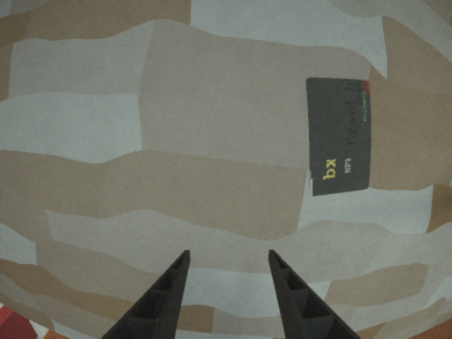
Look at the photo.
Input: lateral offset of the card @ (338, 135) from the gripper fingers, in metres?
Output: right 0.079
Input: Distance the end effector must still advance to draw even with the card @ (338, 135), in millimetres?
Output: 37
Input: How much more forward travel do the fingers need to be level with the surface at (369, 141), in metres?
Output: 0.037
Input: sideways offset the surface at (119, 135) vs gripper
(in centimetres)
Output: left 7.8
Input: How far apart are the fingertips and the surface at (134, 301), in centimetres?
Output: 13.0
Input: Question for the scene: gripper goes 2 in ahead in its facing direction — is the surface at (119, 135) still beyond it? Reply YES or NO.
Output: NO
